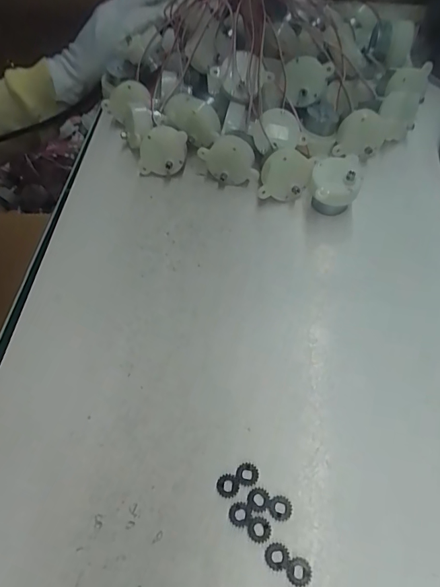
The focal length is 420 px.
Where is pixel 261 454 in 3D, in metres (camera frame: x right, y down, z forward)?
(0.020, 0.078, 0.203)

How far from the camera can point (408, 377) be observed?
222mm

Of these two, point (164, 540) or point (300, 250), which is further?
point (300, 250)

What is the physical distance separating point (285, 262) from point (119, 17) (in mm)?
267

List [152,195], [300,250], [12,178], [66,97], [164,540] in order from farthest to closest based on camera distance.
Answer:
[12,178], [66,97], [152,195], [300,250], [164,540]

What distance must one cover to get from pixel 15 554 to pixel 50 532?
0.017m

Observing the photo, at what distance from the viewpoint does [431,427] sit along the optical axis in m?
0.208

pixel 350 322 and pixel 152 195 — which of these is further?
pixel 152 195

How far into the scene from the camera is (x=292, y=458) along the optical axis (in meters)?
0.202

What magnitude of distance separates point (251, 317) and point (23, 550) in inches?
6.22

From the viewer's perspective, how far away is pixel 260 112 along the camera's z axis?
11.08 inches

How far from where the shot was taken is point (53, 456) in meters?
0.208

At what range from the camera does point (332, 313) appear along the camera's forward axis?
0.242 meters

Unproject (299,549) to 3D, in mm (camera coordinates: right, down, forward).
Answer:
(35, 112, 183)

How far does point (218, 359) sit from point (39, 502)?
0.111 meters

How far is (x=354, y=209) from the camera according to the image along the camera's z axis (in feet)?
0.908

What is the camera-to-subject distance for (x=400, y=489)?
0.639 ft

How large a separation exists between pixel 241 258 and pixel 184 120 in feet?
0.364

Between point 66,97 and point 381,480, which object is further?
point 66,97

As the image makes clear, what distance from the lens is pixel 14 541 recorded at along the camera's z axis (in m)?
0.190

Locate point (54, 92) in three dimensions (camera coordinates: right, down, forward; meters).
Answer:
(-0.151, -0.183, 0.381)

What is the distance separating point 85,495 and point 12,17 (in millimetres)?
648

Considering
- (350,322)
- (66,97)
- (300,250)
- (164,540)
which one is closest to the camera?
(164,540)
